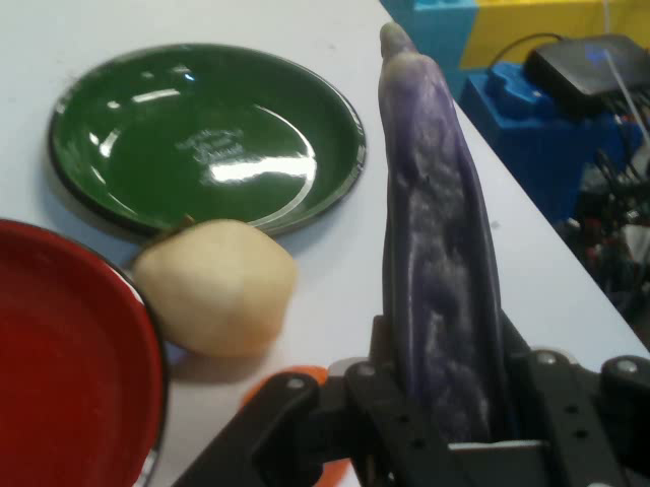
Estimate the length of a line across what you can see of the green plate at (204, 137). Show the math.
Real size ≈ 21.9 cm
Edges: (49, 137), (363, 142)
Apparent size = sqrt((363 - 49)^2 + (142 - 137)^2) = 314 px
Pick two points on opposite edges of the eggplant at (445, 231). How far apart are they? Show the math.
Real size ≈ 2.8 cm
Edges: (386, 234), (489, 230)
Apparent size = sqrt((489 - 386)^2 + (234 - 230)^2) = 103 px
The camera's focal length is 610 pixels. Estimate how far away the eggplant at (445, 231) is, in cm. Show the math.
Depth = focal length * real size / apparent size = 610 * 2.8 / 103 = 16.6 cm
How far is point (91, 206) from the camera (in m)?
0.385
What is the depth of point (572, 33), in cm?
140.8
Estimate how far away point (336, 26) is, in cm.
63.8
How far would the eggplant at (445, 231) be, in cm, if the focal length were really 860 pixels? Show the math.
Depth = focal length * real size / apparent size = 860 * 2.8 / 103 = 23.4 cm
